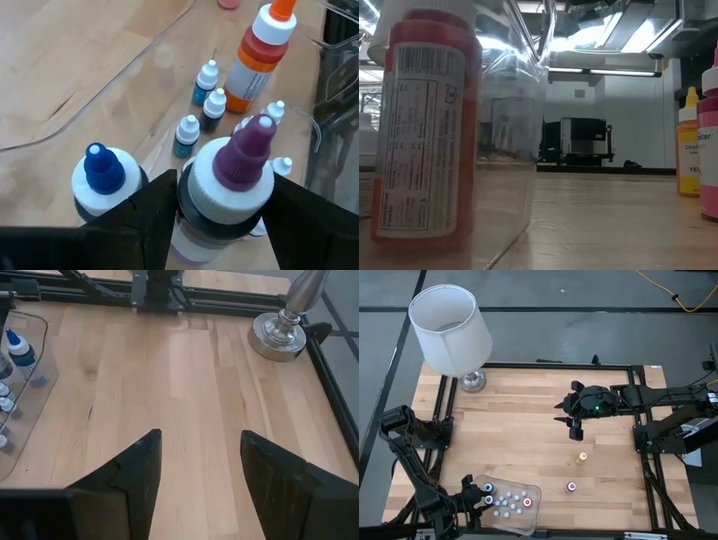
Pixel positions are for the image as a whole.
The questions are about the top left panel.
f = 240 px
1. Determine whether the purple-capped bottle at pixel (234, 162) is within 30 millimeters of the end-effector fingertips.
no
